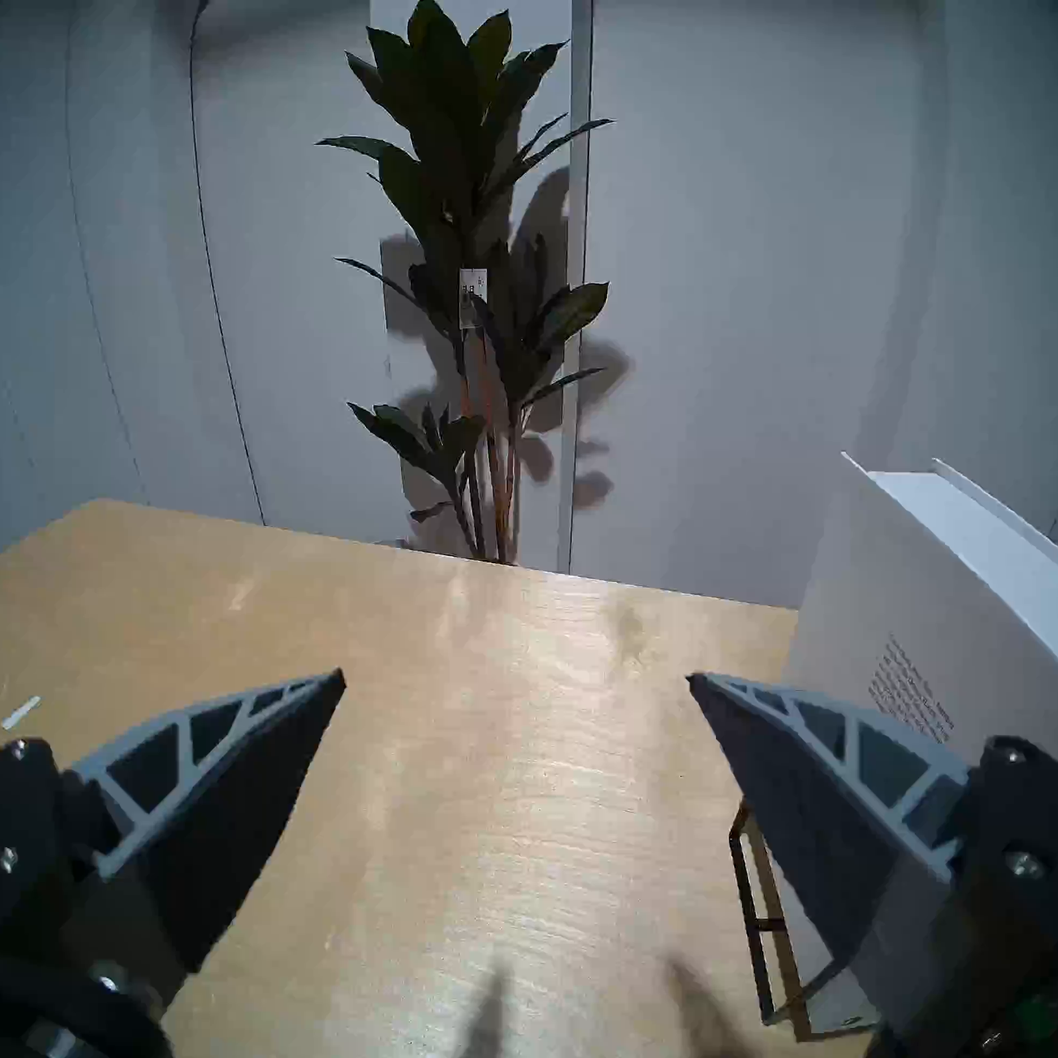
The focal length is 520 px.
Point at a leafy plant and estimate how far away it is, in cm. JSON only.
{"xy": [459, 94], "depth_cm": 83.1}
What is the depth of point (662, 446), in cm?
152.3
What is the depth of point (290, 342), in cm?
170.3
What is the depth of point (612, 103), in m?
1.150
